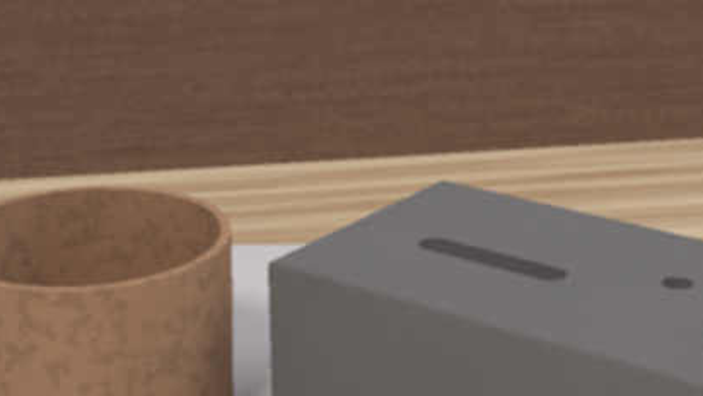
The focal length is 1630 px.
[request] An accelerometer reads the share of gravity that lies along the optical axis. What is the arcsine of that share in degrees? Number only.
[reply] 20
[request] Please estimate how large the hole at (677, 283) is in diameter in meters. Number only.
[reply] 0.005
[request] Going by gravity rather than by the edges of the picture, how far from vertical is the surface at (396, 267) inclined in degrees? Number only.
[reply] 90
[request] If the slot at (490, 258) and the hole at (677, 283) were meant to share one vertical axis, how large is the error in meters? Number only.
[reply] 0.030
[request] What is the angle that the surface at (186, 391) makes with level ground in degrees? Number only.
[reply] 88
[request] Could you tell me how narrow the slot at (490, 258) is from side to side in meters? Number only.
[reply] 0.006
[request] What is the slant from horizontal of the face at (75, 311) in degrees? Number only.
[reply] 89
